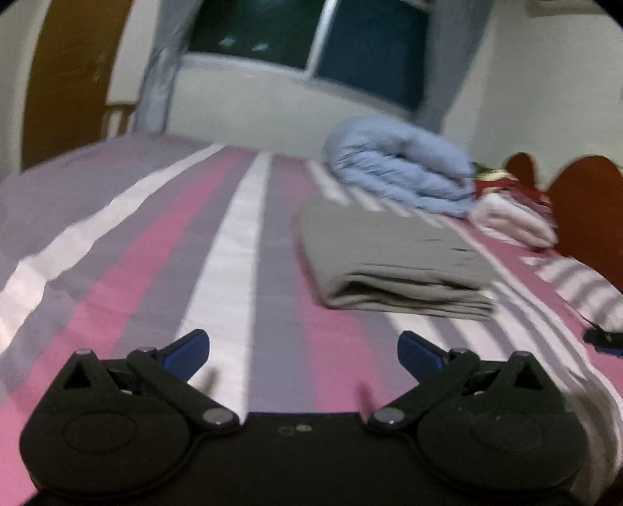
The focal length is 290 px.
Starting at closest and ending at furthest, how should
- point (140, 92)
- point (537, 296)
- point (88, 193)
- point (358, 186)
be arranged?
point (88, 193) < point (537, 296) < point (358, 186) < point (140, 92)

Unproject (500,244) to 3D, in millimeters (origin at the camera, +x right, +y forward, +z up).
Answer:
(685, 853, 66)

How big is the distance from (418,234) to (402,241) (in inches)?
3.17

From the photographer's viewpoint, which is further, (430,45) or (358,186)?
(430,45)

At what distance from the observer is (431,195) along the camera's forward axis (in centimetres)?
93.5

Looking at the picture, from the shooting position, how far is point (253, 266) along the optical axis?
0.32m

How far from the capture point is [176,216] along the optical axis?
0.39 meters

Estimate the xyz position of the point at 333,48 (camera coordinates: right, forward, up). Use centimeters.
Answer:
(17.6, 142.5, 132.4)

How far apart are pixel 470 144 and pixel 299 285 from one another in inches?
80.38

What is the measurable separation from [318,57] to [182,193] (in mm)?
1514

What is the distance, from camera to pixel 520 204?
900 mm

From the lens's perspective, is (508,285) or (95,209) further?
(508,285)

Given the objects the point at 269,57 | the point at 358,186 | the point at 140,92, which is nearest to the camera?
the point at 358,186

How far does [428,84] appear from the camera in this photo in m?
1.49

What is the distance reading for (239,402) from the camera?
0.539 ft

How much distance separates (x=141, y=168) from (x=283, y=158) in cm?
62.2

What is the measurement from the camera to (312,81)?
1495mm

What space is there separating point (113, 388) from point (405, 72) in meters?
2.10

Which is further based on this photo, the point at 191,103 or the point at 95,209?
the point at 191,103

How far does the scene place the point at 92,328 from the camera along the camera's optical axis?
175mm

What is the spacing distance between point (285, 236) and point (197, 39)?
1.69 meters

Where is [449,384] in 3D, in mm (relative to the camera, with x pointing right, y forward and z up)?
(41, 71, -35)

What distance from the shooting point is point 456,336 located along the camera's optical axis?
30.0 centimetres
